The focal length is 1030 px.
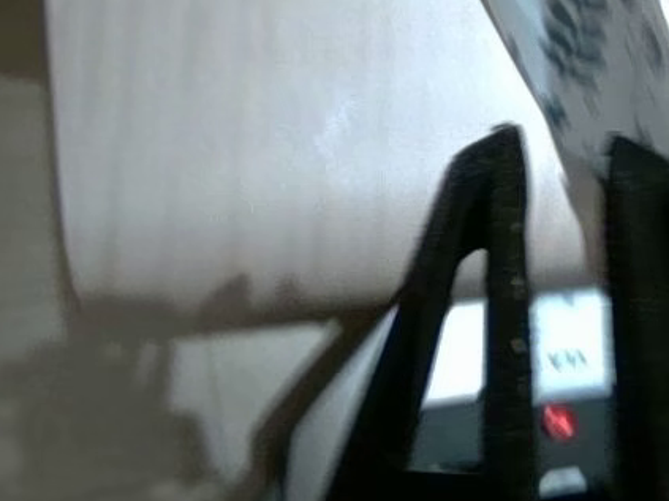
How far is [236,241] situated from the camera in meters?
0.337

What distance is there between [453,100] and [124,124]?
10.5cm

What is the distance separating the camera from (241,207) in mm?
336

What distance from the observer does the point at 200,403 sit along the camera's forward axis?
1.104 m

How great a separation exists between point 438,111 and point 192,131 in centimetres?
8.0

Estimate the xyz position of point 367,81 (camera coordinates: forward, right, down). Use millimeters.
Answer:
(338, 11, -56)

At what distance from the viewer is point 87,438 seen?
1.100 meters

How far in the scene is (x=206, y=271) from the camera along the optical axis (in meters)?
0.338

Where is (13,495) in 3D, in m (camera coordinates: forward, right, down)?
(1.098, -0.317, 0.245)

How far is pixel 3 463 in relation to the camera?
1.097 m

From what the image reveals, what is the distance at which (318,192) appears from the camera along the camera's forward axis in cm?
33.7

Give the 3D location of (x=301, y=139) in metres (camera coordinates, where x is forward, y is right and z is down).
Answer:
(0.336, -0.010, -0.036)

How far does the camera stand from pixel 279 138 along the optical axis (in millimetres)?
336

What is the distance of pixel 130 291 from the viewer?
13.34 inches
